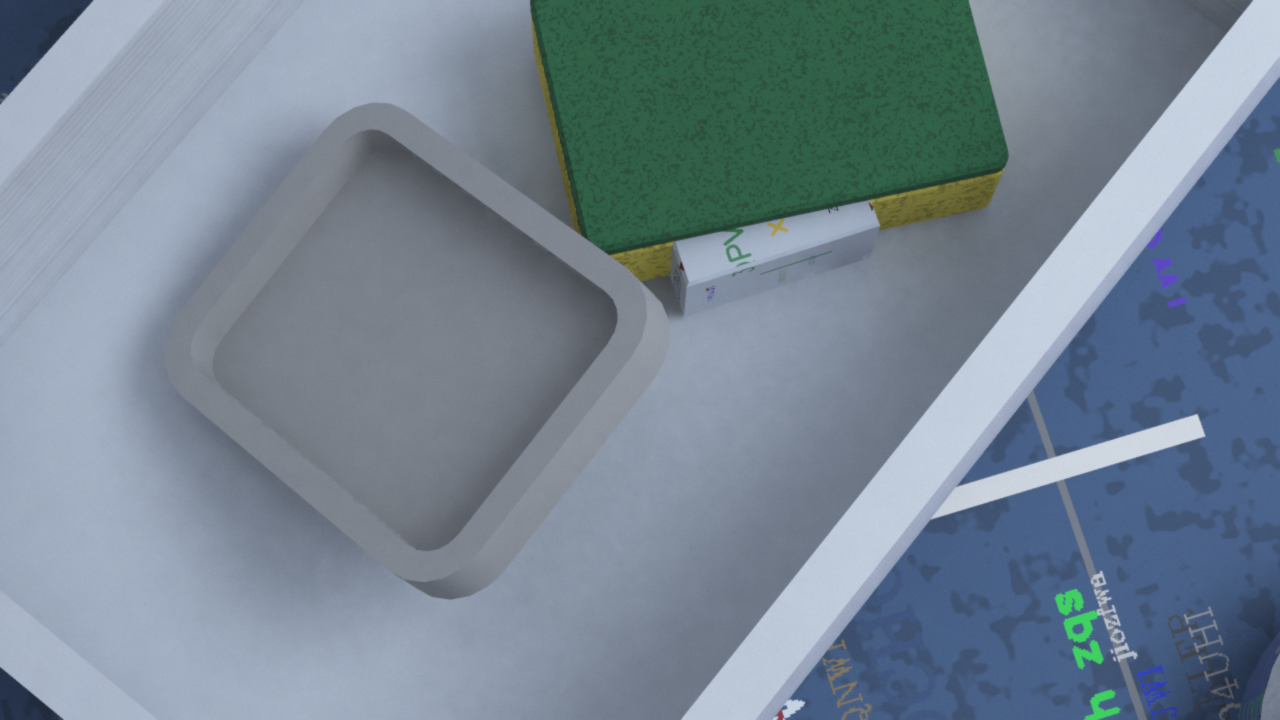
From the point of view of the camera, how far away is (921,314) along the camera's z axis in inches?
27.21

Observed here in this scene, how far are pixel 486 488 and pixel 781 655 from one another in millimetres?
79

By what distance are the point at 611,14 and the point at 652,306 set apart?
2.99 inches

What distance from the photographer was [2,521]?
2.225 ft

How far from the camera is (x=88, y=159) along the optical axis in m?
0.656

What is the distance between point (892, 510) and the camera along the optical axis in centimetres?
60.7

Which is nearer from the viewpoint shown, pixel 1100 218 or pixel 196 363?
pixel 1100 218

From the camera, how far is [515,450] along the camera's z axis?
2.102 ft

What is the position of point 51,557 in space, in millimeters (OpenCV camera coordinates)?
(-131, 44, 676)

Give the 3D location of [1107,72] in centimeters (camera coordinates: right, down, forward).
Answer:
(10.9, -6.7, 70.5)

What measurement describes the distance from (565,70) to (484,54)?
0.043m

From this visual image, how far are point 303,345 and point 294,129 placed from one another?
0.057m

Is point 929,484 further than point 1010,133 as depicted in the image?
No

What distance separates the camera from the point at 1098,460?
68.7 cm

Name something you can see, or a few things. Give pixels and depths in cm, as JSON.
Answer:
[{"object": "tray", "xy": [417, 349], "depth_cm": 66.0}]

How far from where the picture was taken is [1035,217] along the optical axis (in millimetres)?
697

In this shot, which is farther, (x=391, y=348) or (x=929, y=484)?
(x=391, y=348)

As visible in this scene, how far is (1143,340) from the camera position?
2.275ft
